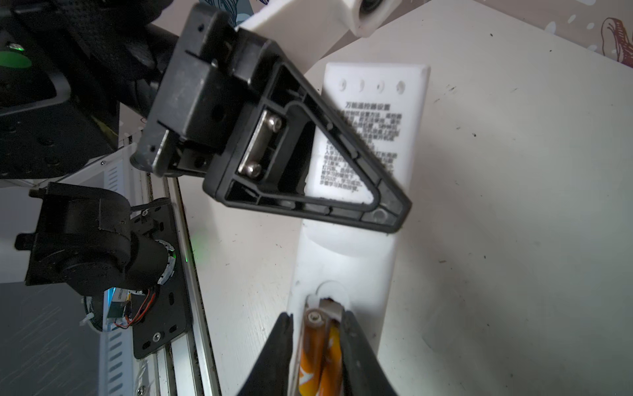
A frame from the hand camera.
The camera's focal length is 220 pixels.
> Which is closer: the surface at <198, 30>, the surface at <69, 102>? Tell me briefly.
The surface at <198, 30> is in front.
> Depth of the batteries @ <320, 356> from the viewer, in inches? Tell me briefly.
Estimated at 3.7 in.
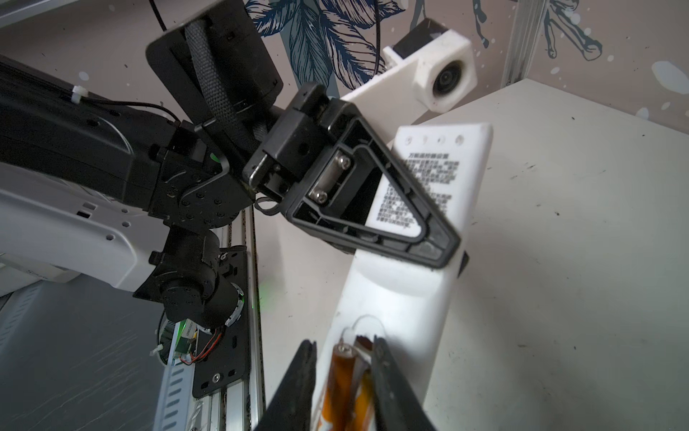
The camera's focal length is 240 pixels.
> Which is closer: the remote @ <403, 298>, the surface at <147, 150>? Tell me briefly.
The remote @ <403, 298> is in front.
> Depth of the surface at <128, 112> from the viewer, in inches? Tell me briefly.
Estimated at 6.7 in.
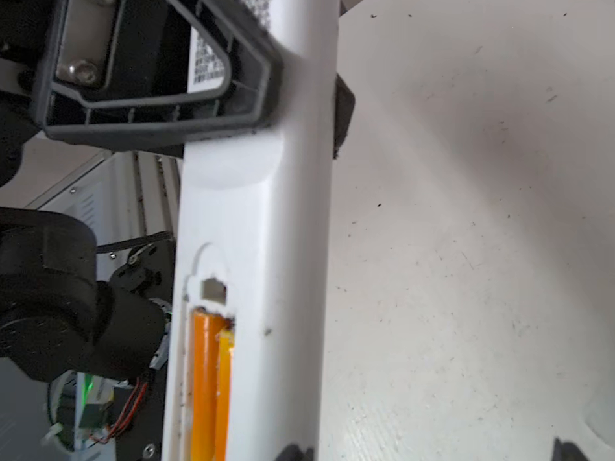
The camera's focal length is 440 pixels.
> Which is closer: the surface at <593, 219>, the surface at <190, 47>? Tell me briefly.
The surface at <190, 47> is in front.
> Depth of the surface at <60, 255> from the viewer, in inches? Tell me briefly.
Estimated at 13.2 in.
